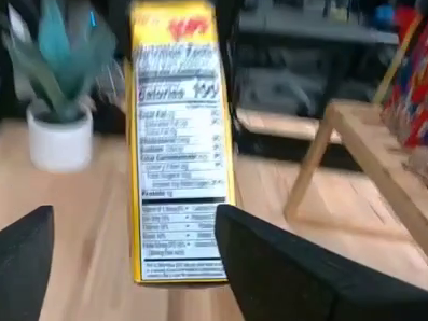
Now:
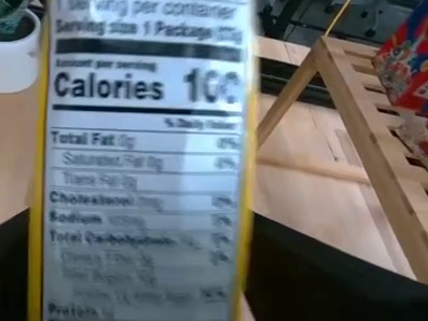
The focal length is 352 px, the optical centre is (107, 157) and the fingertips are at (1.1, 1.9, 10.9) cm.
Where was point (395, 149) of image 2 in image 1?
[408, 178]
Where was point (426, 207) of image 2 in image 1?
out of view
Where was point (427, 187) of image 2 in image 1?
out of view
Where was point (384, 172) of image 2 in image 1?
[400, 197]
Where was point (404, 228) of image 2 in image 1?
[427, 242]
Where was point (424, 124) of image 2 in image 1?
out of view
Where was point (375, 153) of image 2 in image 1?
[389, 182]
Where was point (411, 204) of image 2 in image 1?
[426, 217]
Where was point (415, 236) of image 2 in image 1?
out of view
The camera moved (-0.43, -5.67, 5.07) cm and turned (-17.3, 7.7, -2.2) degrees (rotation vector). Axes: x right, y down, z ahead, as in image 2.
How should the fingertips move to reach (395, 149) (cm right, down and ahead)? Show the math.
In image 1: (408, 178)
Lens distortion: small
With the camera's turn undone = (408, 178) rotated by (17.3, -7.7, 2.2) degrees = (341, 83)
Disparity in y = 83 - 149 = -66 px
Pixels from centre = 83 - 157 = -74 px
Depth = (focal length × move down - pixels from centre × move ahead) / disparity = (352 × (-5.67) - (-74) × 5.07) / (-66) = (-1995.84 - (-375.18)) / (-66) = -1620.66 / (-66) = 24.6 cm
Right of the camera ≈ 20.4 cm
Down from the camera ≈ -0.6 cm
From the fingertips = (right, down, depth) - fingertips = (20.4, -0.6, 24.6) - (1.1, 1.9, 10.9) = (19.3, -2.5, 13.7) cm
Between the fingers? no
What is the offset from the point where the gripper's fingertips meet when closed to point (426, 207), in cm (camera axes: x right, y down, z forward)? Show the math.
In image 1: out of view, so can't triangulate
Depth ≈ 21.4 cm
Right of the camera ≈ 19.6 cm
Down from the camera ≈ 3.1 cm
From the fingertips = (right, down, depth) - fingertips = (19.6, 3.1, 21.4) - (1.1, 1.9, 10.9) = (18.5, 1.2, 10.5) cm
Between the fingers? no
